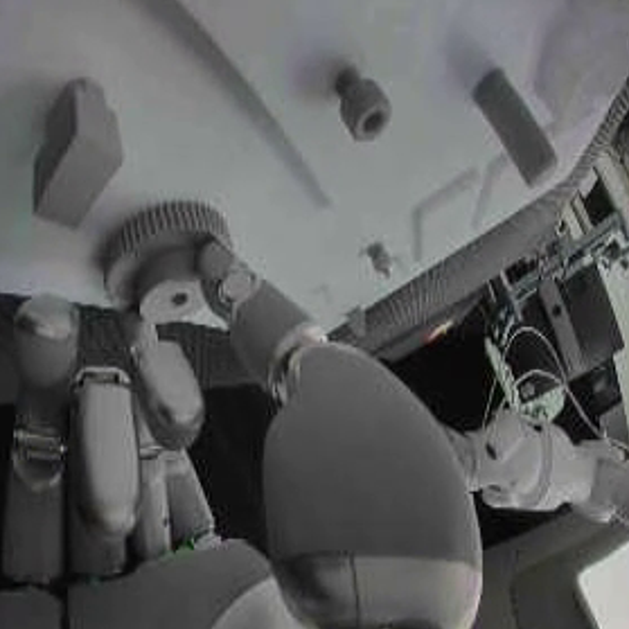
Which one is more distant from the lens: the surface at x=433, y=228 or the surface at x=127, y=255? The surface at x=433, y=228 sits farther back.
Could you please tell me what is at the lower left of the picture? Robotic hand fingers
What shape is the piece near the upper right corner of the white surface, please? A long, narrow rod
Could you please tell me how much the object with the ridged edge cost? I'm sorry, but the photo doesn't show its price, so I can't tell.
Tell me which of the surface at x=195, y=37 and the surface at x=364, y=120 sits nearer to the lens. Closer: the surface at x=195, y=37
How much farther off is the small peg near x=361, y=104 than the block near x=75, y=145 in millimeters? by 34 millimetres
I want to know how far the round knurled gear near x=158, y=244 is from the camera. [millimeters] About 104 millimetres.
